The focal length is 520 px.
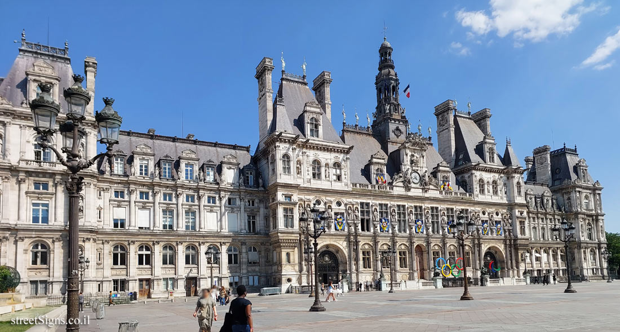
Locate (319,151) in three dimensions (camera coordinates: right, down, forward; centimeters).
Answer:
(106, -160, 5944)

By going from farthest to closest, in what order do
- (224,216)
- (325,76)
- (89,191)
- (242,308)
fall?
(325,76)
(224,216)
(89,191)
(242,308)

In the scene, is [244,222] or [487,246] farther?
[487,246]

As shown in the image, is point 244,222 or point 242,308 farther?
point 244,222

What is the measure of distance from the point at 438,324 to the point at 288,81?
1893 inches

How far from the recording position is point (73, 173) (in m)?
13.4

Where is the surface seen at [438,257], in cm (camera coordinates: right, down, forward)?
(1585, 1136, 6450)

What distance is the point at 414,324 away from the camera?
64.1 ft

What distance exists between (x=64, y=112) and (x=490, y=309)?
130 ft

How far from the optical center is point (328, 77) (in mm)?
67562

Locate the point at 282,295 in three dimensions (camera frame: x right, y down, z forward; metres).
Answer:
(-2.66, 12.32, 49.81)

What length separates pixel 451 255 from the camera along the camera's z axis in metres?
65.8

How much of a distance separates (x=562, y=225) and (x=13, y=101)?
157ft

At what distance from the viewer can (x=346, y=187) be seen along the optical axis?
59938mm

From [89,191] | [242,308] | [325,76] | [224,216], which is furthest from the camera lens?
[325,76]

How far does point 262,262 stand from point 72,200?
4440 cm

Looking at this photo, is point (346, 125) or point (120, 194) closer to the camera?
point (120, 194)

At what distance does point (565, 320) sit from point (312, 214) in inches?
589

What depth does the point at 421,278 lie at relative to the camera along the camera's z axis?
63.8m

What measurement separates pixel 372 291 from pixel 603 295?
23.2 meters

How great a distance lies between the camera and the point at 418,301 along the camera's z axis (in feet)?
109

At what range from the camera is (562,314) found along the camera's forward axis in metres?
21.5

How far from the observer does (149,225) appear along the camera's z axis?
51.4 m
